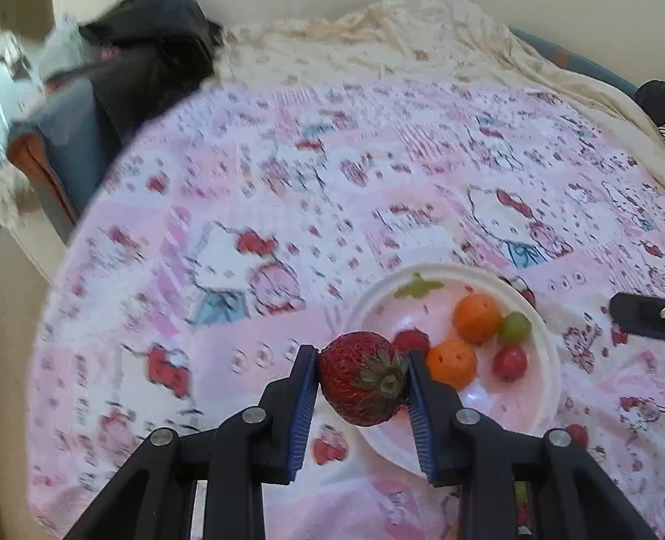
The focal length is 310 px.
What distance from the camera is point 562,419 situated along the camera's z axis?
19.6 cm

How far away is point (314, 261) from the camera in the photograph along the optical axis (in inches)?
11.91

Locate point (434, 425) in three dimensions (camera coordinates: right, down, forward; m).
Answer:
(0.025, 0.040, 0.070)

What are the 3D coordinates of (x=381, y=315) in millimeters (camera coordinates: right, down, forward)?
(42, 40, 270)

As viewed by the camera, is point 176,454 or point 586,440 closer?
point 176,454

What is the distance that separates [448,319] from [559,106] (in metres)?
0.832

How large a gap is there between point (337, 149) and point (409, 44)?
895 millimetres

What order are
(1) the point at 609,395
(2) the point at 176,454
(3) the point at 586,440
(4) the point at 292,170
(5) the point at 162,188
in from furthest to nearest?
1. (4) the point at 292,170
2. (5) the point at 162,188
3. (1) the point at 609,395
4. (3) the point at 586,440
5. (2) the point at 176,454

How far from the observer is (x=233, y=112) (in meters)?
0.518

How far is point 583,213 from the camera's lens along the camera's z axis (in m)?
0.346

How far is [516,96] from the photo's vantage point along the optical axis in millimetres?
677

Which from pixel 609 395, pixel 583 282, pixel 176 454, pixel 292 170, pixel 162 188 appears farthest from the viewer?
pixel 292 170

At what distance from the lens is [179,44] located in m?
0.709

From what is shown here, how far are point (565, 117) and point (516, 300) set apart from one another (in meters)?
0.713

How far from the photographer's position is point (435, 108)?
54.6 centimetres

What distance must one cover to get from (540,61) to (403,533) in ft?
4.361

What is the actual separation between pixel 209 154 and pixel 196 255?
188 mm

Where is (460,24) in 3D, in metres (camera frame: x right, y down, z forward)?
(0.521, -1.075, 0.961)

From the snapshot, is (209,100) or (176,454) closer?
(176,454)

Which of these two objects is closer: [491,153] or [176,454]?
[176,454]

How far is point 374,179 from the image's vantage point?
0.399m

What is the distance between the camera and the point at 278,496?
0.560ft

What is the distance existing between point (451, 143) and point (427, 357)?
1.202ft
